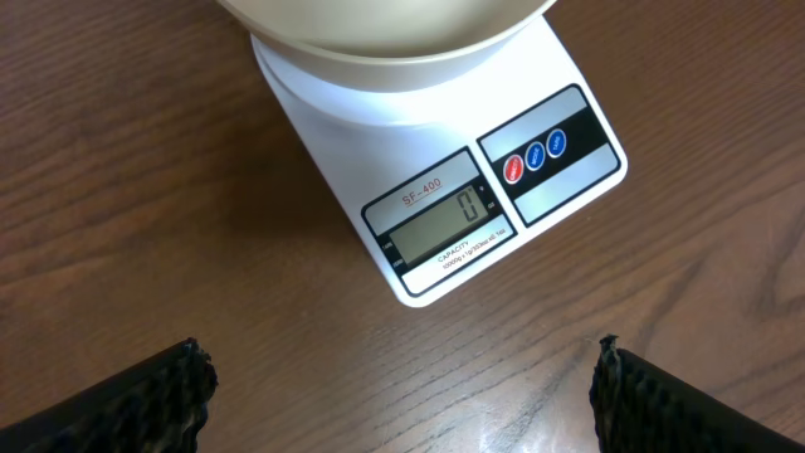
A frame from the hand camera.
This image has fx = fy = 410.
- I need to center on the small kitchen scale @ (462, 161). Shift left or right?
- right
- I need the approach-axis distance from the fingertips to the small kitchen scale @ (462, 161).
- 0.139 m
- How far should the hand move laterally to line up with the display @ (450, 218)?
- 0.024 m to the right
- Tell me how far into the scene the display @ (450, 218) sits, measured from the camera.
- 0.216 m
